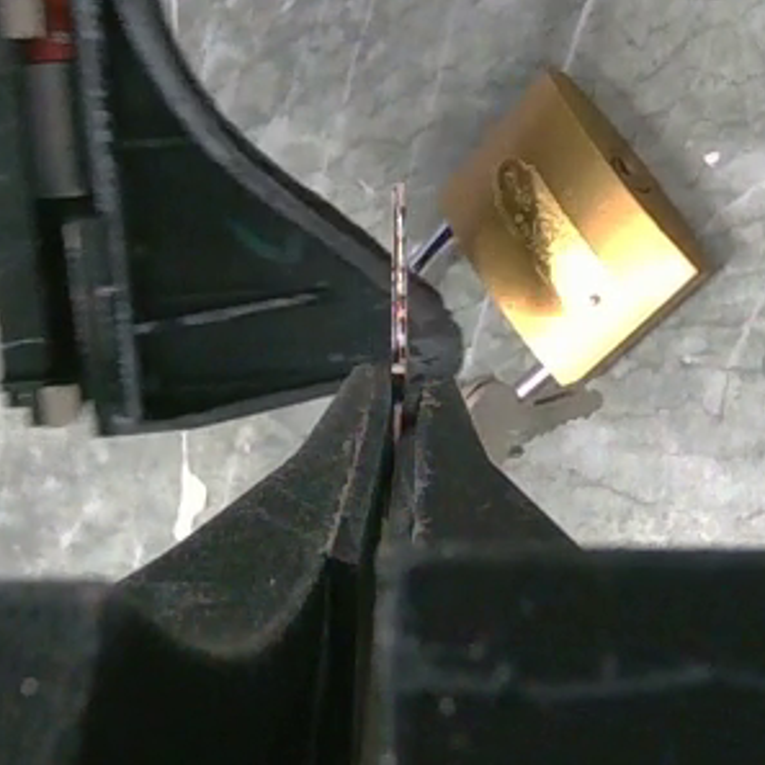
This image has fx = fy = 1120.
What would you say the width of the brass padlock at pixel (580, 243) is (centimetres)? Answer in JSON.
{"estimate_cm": 6.7}
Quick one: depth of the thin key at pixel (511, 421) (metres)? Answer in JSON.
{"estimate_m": 0.314}
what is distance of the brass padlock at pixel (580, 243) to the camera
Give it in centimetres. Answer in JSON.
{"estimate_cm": 28.0}
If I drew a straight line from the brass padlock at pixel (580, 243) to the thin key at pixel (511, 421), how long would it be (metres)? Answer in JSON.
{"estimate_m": 0.062}
